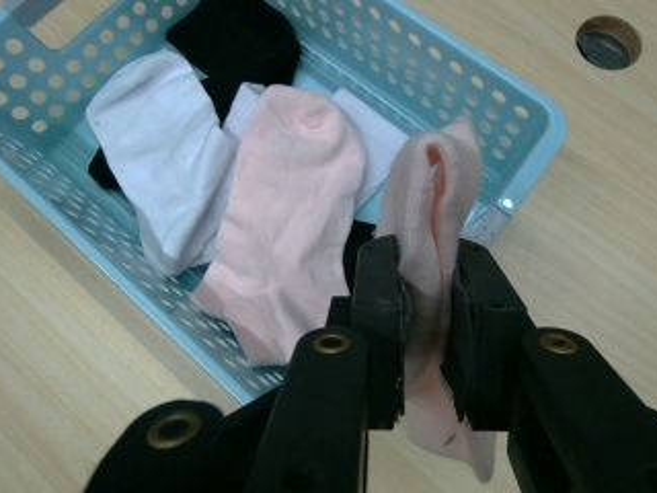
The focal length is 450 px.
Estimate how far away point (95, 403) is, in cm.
27.4
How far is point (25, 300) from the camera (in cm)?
29.1
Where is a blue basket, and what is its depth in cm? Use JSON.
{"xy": [380, 52], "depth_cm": 29.0}
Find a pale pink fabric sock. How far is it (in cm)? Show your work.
Position in the image: (274, 276)
Opposite edges: (226, 210), (341, 247)
Size in the image = sqrt((341 - 226)^2 + (247 - 210)^2) = 121 px
Actual size ≈ 7.1 cm
Distance = focal length * actual size / size in the image = 450 * 7.1 / 121 = 26.4 cm
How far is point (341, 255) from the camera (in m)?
0.278
